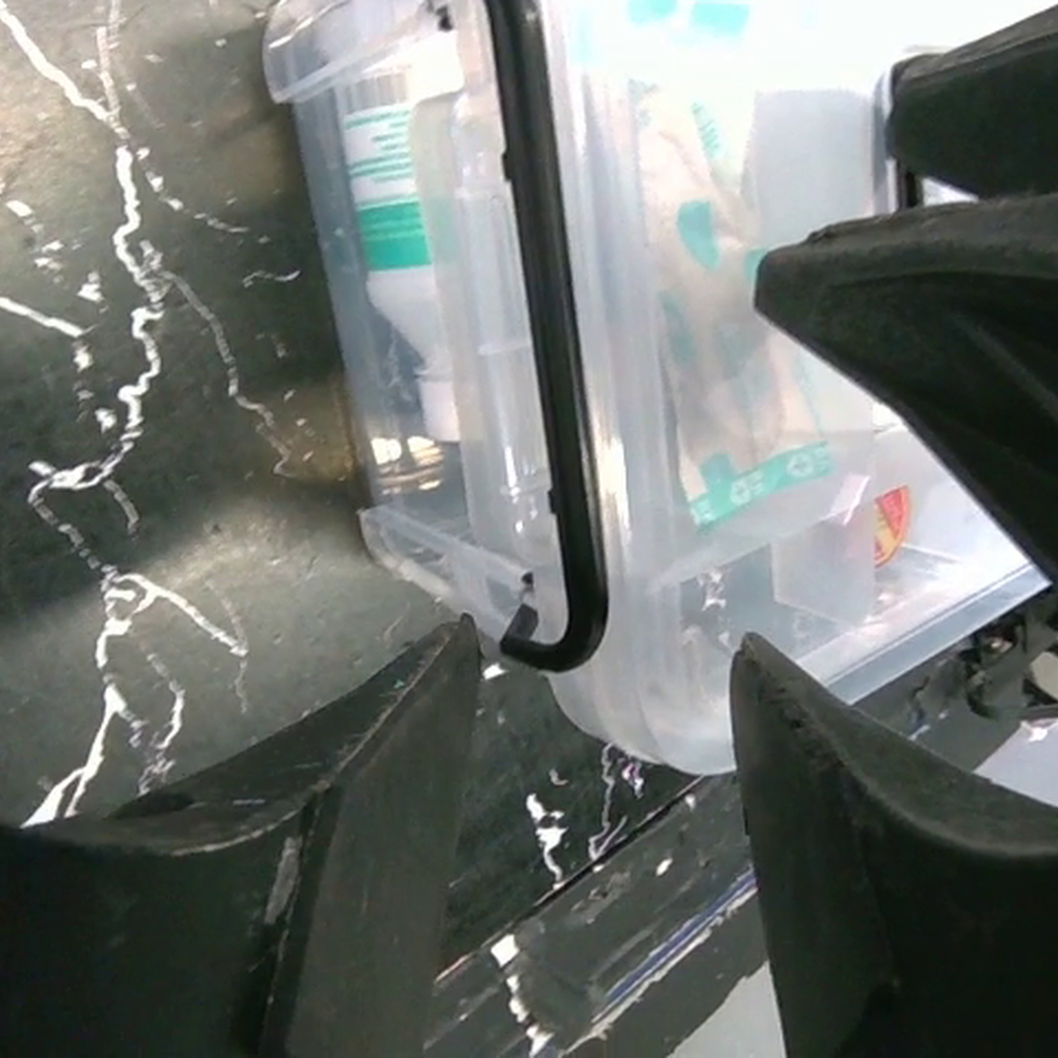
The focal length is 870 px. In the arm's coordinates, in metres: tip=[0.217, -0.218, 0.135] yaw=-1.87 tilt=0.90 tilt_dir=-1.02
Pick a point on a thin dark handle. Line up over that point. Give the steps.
Thin dark handle: pixel (574, 541)
Going straight down, the gripper lands at: (599, 644)
Gap right in the picture ≈ -0.011 m
Gap up in the picture ≈ 0.022 m
Picture right, in the arm's axes = (cos(yaw), sin(yaw)) = (cos(-1.87), sin(-1.87)) = (-0.295, -0.956)
Picture up, in the arm's axes = (-sin(yaw), cos(yaw)) = (0.956, -0.295)
Move = gap right × picture right + gap up × picture up = -0.011 × (-0.295, -0.956) + 0.022 × (0.956, -0.295) = (0.024, 0.004) m
Goal = tip + move = (0.217, -0.218) + (0.024, 0.004) = (0.241, -0.214) m
Distance to move = √(0.024² + 0.004²) = 0.024 m
Lined up already (within 0.02 m)? 0.024 ≥ 0.02, so no
